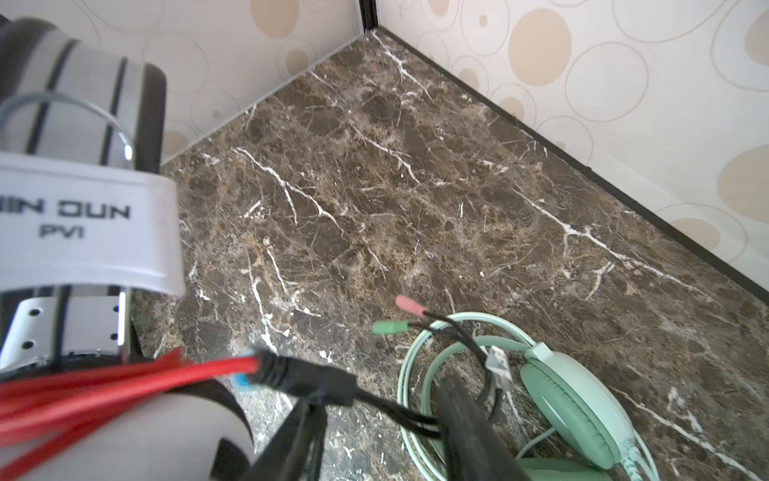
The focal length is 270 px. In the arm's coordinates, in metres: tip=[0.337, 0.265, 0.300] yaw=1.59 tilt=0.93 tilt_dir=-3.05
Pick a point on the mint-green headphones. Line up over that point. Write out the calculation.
Mint-green headphones: at (574, 400)
Spot straight below the gripper: (386, 388)
Error right in the picture: about 0.160 m
Error up in the picture: about -0.014 m
Picture right, in the arm's axes = (cos(yaw), sin(yaw)) = (cos(1.59), sin(1.59)) = (-0.019, 1.000)
Picture up, in the arm's axes = (-sin(yaw), cos(yaw)) = (-1.000, -0.019)
Move = error right * picture right + error up * picture up = 0.160 * (-0.019, 1.000) + (-0.014) * (-1.000, -0.019) = (0.011, 0.160) m
New position = tip + move = (0.337, 0.265) + (0.011, 0.160) = (0.348, 0.425) m
Distance to move = sqrt(0.011^2 + 0.160^2) = 0.160 m
Lined up before the move (within 0.02 m)? 0.160 >= 0.02, so no
